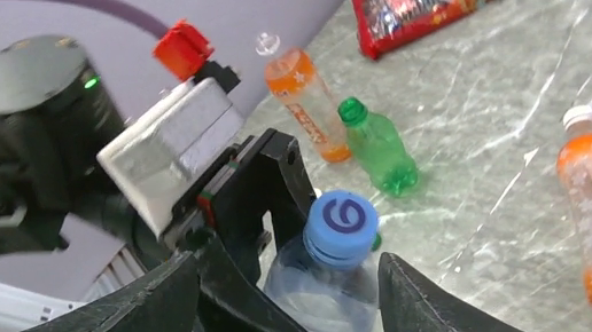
To keep clear of the green cap @ (x=353, y=112), should the operator jog the gripper to the left or right, as seen in the camera image?
A: left
B: right
A
When the gripper slides sideways to push the green cap @ (x=353, y=112), which side of the gripper trails, right or left, from the camera's view?
A: right
B: left
B
Reading the camera's view from left to right, is the gripper reached after the green bottle @ (x=374, y=141)?
A: yes
B: no
B
